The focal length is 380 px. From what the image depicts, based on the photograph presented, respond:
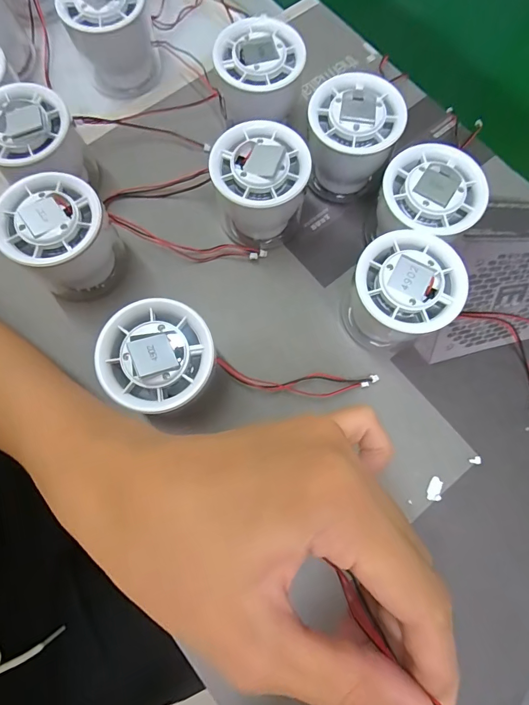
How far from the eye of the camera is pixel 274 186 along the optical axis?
217 millimetres

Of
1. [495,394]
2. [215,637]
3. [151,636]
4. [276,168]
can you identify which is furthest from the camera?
[151,636]

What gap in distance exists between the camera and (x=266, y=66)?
0.776ft

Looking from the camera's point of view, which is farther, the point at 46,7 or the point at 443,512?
the point at 46,7

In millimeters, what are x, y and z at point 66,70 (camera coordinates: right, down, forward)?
(-160, -228, 309)

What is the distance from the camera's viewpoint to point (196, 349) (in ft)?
0.635

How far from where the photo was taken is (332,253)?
0.866ft

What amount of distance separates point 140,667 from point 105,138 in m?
0.443

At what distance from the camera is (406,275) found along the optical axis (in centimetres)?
20.2

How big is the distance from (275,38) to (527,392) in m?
0.272

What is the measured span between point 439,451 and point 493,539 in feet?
0.178

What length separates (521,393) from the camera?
237 mm

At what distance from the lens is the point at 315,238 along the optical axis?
26.8cm

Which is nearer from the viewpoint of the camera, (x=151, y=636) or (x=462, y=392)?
(x=462, y=392)

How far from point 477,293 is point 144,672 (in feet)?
1.375

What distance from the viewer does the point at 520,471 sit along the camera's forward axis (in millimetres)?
226

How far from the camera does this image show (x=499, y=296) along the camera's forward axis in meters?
0.255

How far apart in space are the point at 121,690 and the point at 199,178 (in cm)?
43.4

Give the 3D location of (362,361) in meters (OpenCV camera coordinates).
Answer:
(0.062, 0.005, 0.243)

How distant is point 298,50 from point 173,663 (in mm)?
493

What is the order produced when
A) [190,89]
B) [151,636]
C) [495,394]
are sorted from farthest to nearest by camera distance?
[151,636] > [190,89] > [495,394]

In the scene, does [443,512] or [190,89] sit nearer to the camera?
[443,512]

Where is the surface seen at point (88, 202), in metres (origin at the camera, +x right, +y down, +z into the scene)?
(-0.099, -0.084, 0.215)
